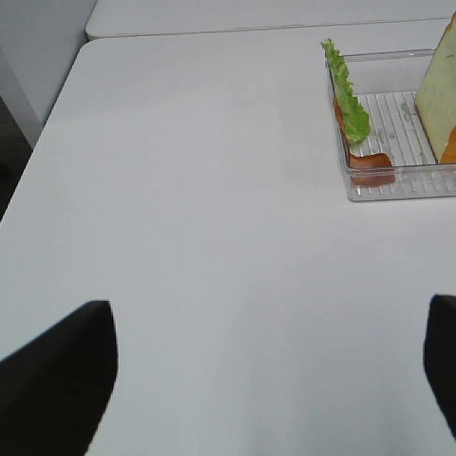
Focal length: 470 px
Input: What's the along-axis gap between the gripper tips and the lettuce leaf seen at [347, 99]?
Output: The axial distance from the jaws to the lettuce leaf seen at [347, 99] is 38.9 cm.
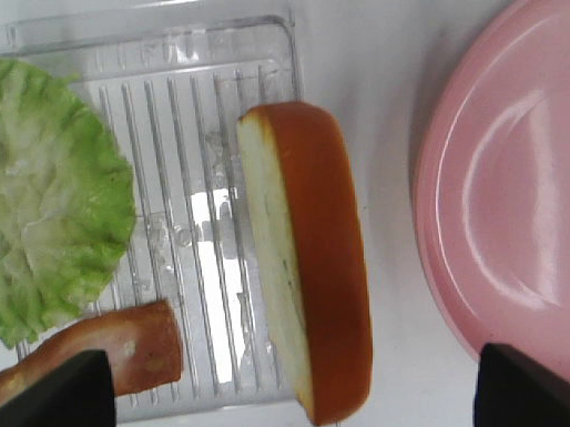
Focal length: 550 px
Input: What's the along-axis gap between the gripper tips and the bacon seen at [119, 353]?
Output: The axial distance from the jaws to the bacon seen at [119, 353] is 14.1 cm.
